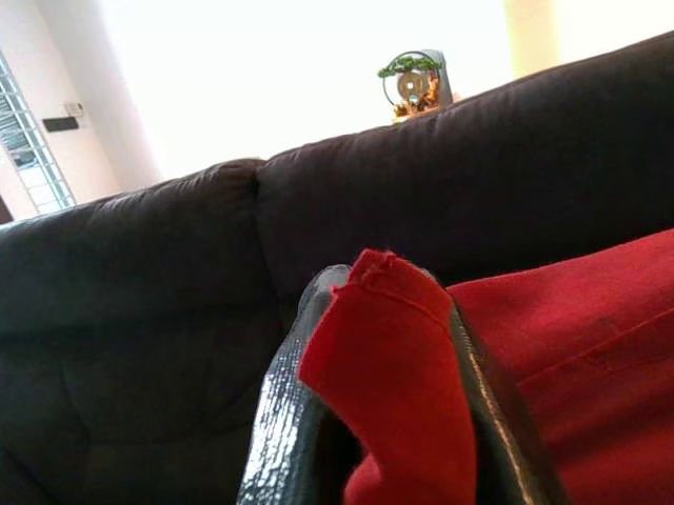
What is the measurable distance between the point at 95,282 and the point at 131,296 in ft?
0.21

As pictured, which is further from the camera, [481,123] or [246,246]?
[246,246]

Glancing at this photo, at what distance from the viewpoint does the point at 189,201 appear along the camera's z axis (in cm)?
61.8

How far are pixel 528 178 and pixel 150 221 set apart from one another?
1.688 feet

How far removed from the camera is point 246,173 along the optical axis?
62.1 centimetres

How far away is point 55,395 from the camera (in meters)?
0.68

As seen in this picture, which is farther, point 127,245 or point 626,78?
point 127,245

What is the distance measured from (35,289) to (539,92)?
0.78 meters

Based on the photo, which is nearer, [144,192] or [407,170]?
[407,170]

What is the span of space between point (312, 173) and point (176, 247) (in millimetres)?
230

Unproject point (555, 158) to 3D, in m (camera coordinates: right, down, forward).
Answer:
(0.235, -0.103, 0.471)

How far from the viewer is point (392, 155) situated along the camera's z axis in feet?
1.71

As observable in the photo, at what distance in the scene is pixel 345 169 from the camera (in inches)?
21.33

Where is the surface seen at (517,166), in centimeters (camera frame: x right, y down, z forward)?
(19.7, -9.5, 48.0)

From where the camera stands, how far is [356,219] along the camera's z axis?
0.54 m

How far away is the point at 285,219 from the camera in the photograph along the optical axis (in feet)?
1.89

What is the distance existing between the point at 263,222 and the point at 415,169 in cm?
21.8

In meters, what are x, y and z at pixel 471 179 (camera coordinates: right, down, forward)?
(0.148, -0.083, 0.494)

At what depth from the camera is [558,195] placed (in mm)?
476

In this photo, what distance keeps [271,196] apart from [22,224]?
18.43 inches

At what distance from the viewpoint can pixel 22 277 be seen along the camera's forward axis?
0.68 m
